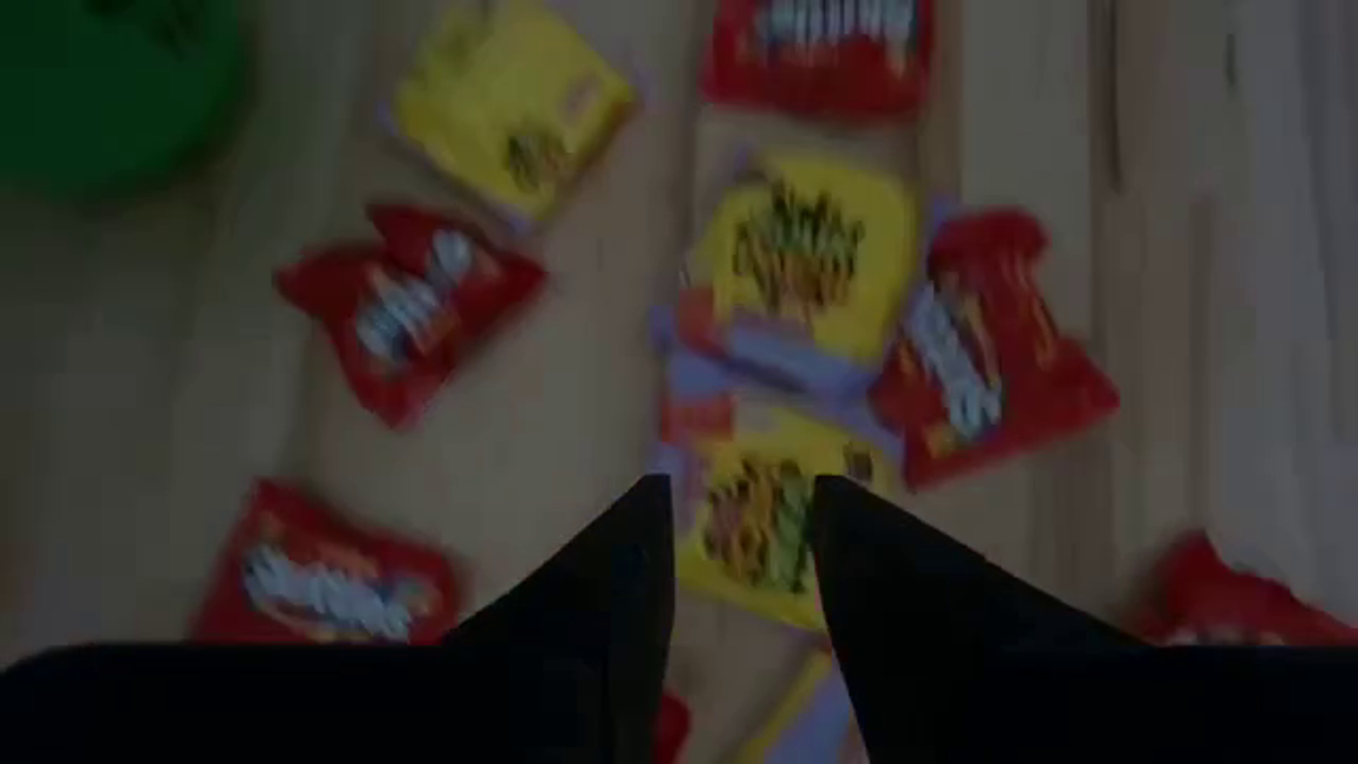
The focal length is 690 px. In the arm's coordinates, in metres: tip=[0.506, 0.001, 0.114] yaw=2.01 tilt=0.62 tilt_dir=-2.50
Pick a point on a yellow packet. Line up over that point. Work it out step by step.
Yellow packet: pixel (741, 510)
Where the gripper would land: (768, 528)
Error right in the picture: about -0.007 m
Error up in the picture: about 0.006 m
Picture right, in the arm's axes = (cos(yaw), sin(yaw)) = (cos(2.01), sin(2.01)) = (-0.425, 0.905)
Picture up, in the arm's axes = (-sin(yaw), cos(yaw)) = (-0.905, -0.425)
Move = error right * picture right + error up * picture up = -0.007 * (-0.425, 0.905) + 0.006 * (-0.905, -0.425) = (-0.002, -0.009) m
Goal = tip + move = (0.506, 0.001) + (-0.002, -0.009) = (0.504, -0.008) m
Distance to move = sqrt((-0.002)^2 + (-0.009)^2) = 0.009 m
Lined up already (within 0.02 m)? 0.009 < 0.02, so yes
